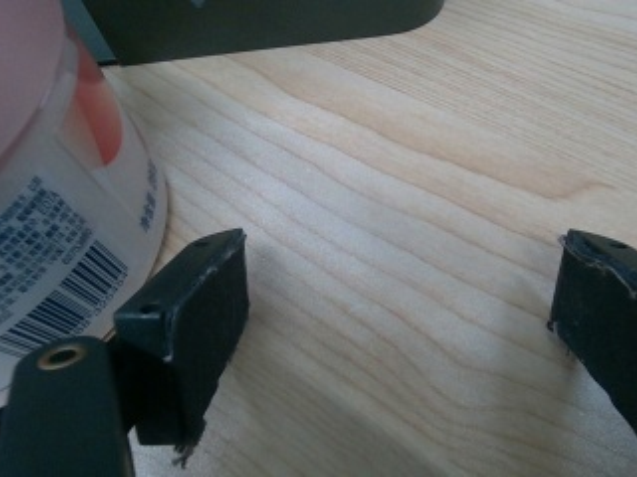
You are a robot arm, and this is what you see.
Depth of pixel (18, 128) from the viewer? No need to be exact. Around 8 centimeters.
How far is pixel (289, 108) located from pixel (18, 128)? No need to be exact. Around 8 centimeters.
Report the depth value at pixel (558, 76). No need to be exact. Around 14 centimeters.
